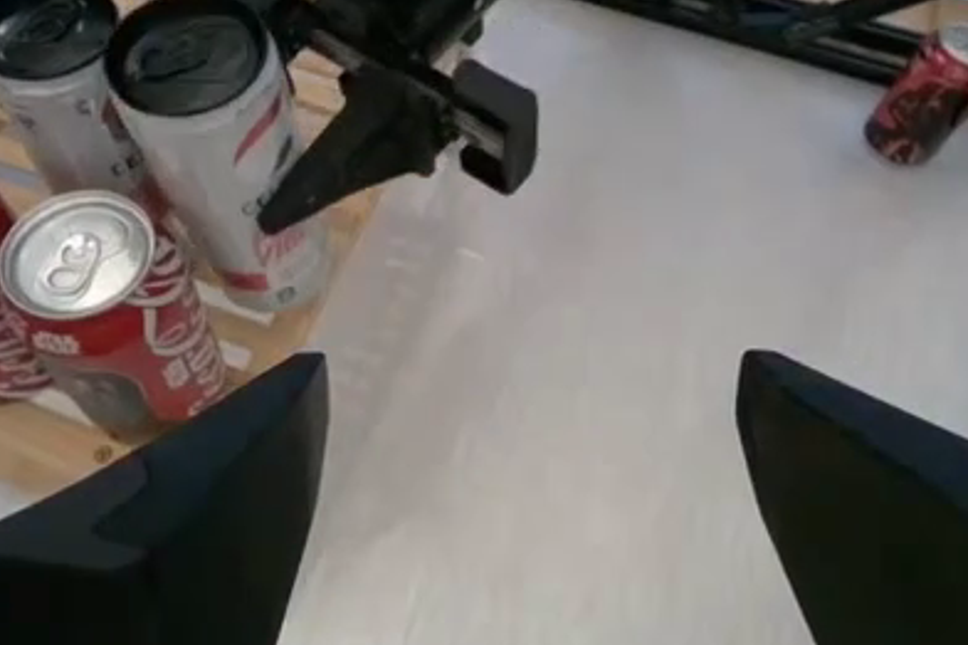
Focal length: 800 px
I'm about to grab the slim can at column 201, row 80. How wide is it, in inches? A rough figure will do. 2
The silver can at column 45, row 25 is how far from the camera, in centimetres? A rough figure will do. 30
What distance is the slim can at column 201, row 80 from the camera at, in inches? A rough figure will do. 11
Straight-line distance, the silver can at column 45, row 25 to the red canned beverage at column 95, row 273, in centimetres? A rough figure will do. 10
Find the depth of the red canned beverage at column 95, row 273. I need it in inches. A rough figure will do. 11
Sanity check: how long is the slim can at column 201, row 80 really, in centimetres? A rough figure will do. 15
